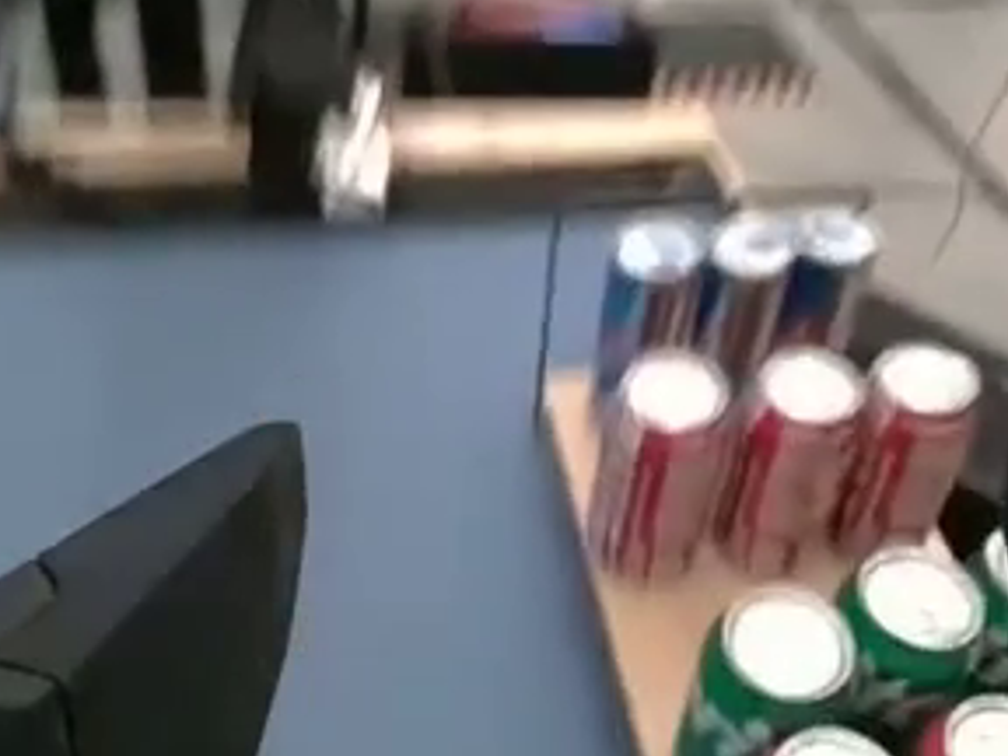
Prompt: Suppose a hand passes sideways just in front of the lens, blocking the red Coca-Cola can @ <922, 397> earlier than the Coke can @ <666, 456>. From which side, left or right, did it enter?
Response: right

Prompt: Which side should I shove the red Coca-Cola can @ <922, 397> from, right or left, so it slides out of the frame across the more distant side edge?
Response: right

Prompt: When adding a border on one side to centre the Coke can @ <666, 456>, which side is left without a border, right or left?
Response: left

